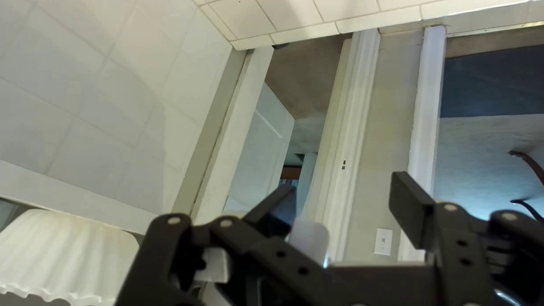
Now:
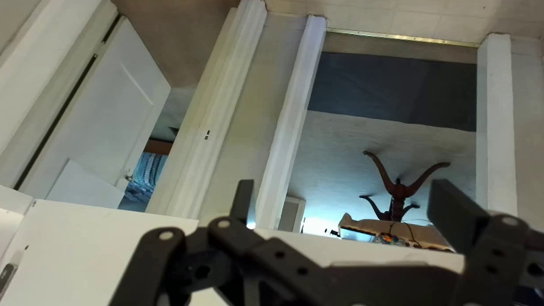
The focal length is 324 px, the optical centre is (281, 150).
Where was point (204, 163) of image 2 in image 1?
[345, 192]
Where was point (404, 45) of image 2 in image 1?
out of view
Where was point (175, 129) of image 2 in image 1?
[300, 154]
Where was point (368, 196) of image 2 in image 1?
[523, 200]
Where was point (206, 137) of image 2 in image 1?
[343, 166]
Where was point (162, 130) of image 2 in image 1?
[289, 157]
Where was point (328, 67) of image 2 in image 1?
[453, 72]
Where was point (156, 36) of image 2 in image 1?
[279, 79]
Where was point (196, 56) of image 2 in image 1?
[315, 88]
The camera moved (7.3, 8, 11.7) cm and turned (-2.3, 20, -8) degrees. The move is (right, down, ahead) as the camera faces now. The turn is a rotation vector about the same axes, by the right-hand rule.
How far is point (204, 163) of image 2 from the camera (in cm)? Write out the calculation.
In image 1: (345, 192)
Lens distortion: small
Corrected for the turn = (345, 192) rotated by (2.3, -20, 8) degrees = (225, 179)
Disparity in x = 225 - 204 = 21 px
Pixels from centre = 225 - 281 = -56 px
Depth = (focal length * move right - pixels from centre * move ahead) / disparity = (324 * 7.3 - (-56) * 11.7) / 21 = (2365.2 - (-655.2)) / 21 = 3020.4 / 21 = 143.8 cm
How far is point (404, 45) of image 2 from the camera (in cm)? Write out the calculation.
In image 1: out of view, so can't triangulate
Depth by eye ~ 188.0 cm
